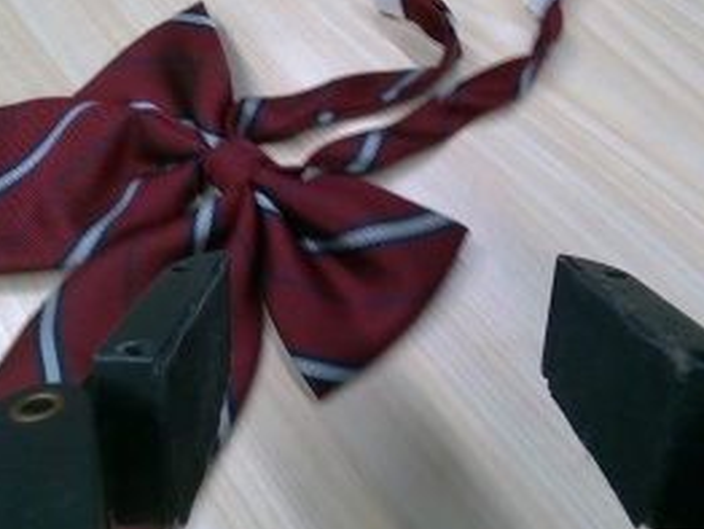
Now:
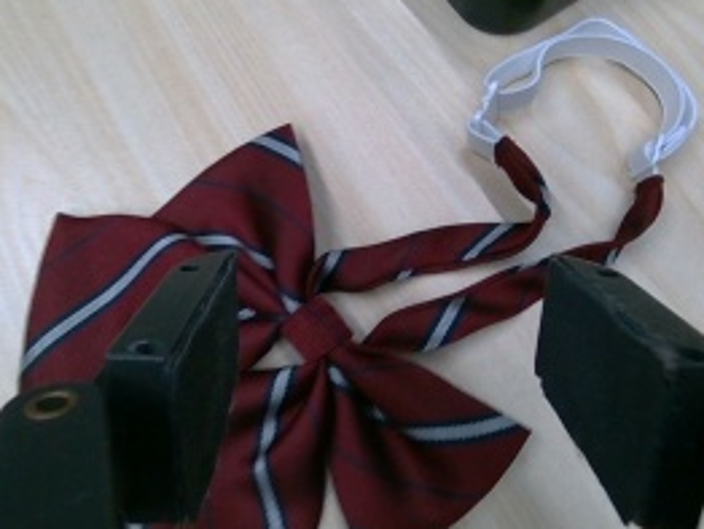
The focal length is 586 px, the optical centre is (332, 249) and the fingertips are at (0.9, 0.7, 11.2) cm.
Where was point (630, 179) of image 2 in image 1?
[534, 19]
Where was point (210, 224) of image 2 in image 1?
[127, 94]
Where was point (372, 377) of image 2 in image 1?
[301, 194]
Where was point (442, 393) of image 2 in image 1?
[374, 198]
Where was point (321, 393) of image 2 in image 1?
[249, 218]
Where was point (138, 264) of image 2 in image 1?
[54, 133]
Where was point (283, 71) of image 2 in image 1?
out of view
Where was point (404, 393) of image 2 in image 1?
[335, 204]
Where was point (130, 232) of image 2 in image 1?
[45, 111]
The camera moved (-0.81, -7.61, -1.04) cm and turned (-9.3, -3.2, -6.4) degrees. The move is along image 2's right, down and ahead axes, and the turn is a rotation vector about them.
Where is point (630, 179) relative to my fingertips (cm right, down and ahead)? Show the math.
In image 1: (534, 19)
Lens distortion: small
Without the rotation = (534, 19) rotated by (9.3, 3.2, 6.4) degrees = (622, -77)
Shift in y = -77 - 179 = -256 px
Pixels from centre = -77 - 249 = -326 px
Depth = (focal length * move down - pixels from centre * move ahead) / shift = (586 * (-7.61) - (-326) * (-1.04)) / (-256) = (-4459.46 - 339.04) / (-256) = -4798.5 / (-256) = 18.7 cm
Right of the camera = (x - centre x) * depth / focal length = (630 - 332) * 18.7 / 586 = 9.5 cm
Down from the camera = (y - centre y) * depth / focal length = (179 - 249) * 18.7 / 586 = -2.2 cm
From the fingertips = (right, down, depth) - fingertips = (9.5, -2.2, 18.7) - (0.9, 0.7, 11.2) = (8.6, -2.9, 7.5) cm
Between the fingers? no
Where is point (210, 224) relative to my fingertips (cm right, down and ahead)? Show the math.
In image 1: (127, 94)
Lens distortion: small
Without the rotation = (127, 94) rotated by (9.3, 3.2, 6.4) degrees = (176, -31)
Shift in y = -31 - 224 = -255 px
Pixels from centre = -31 - 249 = -280 px
Depth = (focal length * move down - pixels from centre * move ahead) / shift = (586 * (-7.61) - (-280) * (-1.04)) / (-255) = (-4459.46 - 291.2) / (-255) = -4750.66 / (-255) = 18.6 cm
Right of the camera = (x - centre x) * depth / focal length = (210 - 332) * 18.6 / 586 = -3.9 cm
Down from the camera = (y - centre y) * depth / focal length = (224 - 249) * 18.6 / 586 = -0.8 cm
From the fingertips = (right, down, depth) - fingertips = (-3.9, -0.8, 18.6) - (0.9, 0.7, 11.2) = (-4.8, -1.5, 7.4) cm
Between the fingers? no
